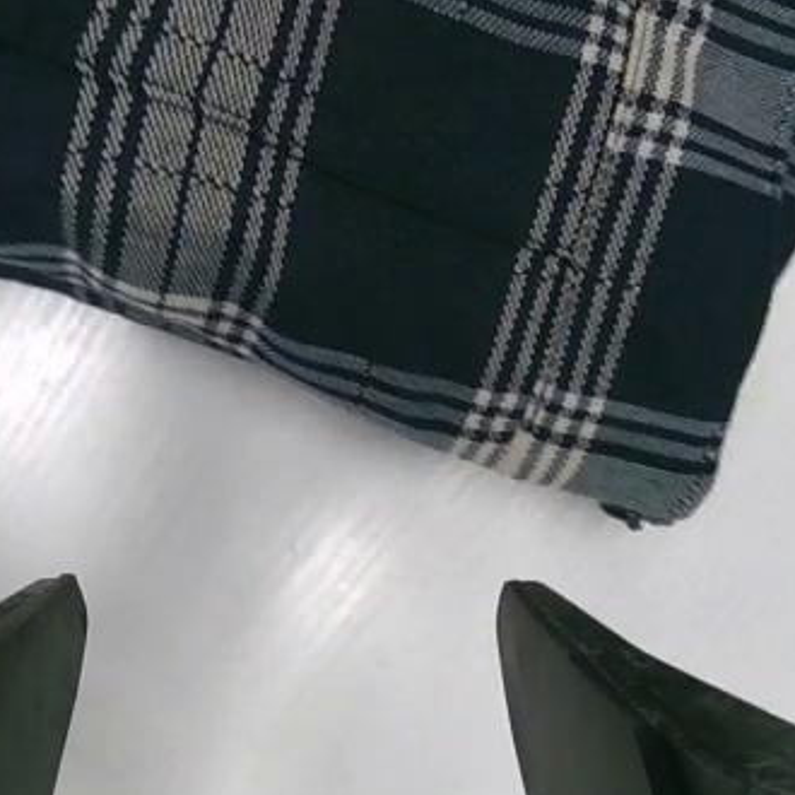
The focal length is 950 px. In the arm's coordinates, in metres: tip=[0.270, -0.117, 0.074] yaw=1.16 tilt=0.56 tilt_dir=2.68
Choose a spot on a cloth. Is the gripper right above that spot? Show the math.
Cloth: at (487, 167)
Where the gripper would land: (289, 471)
Error right in the image ≈ 0.039 m
Error up in the image ≈ 0.064 m
Image right, in the arm's axes = (cos(yaw), sin(yaw)) = (cos(1.16), sin(1.16)) = (0.399, 0.917)
Image up, in the arm's axes = (-sin(yaw), cos(yaw)) = (-0.917, 0.399)
Move = error right × image right + error up × image up = 0.039 × (0.399, 0.917) + 0.064 × (-0.917, 0.399) = (-0.043, 0.061) m
Target = tip + move = (0.270, -0.117) + (-0.043, 0.061) = (0.227, -0.056) m
Length of the move = √((-0.043)² + 0.061²) = 0.075 m
Lined up (within 0.02 m)? 0.075 ≥ 0.02, so no
